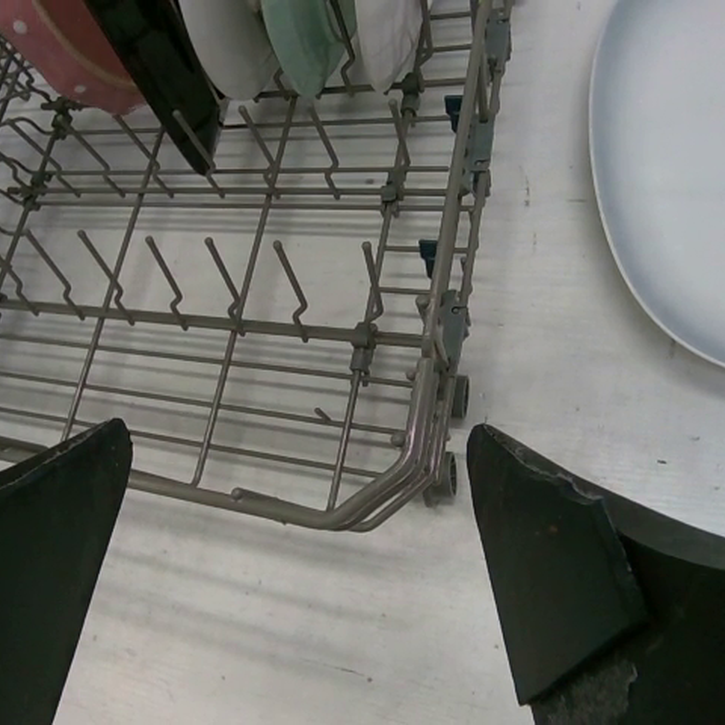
Laterally, the white plate @ (695, 86) lies away from the gripper tips by 249mm to the right.
The approach-axis offset between the TCP and the white plate @ (695, 86) is 307mm.
